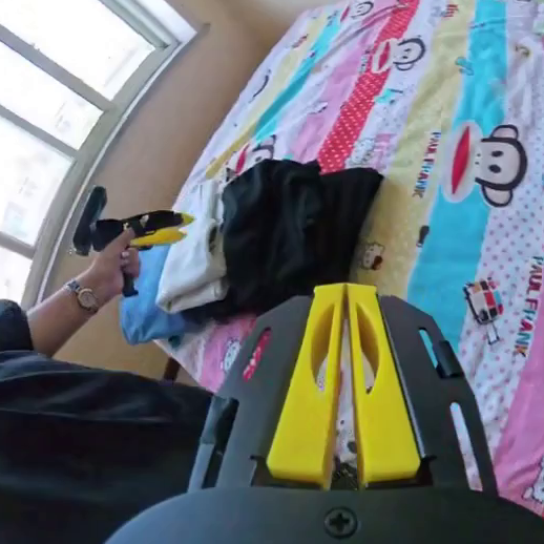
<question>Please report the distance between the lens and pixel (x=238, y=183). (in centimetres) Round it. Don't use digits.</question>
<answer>sixty-one centimetres</answer>
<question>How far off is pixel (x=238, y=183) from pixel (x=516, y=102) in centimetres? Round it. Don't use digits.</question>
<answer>sixty-one centimetres</answer>
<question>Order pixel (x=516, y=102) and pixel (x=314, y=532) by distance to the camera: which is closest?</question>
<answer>pixel (x=314, y=532)</answer>
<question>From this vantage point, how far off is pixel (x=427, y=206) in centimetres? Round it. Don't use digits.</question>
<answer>forty-five centimetres</answer>
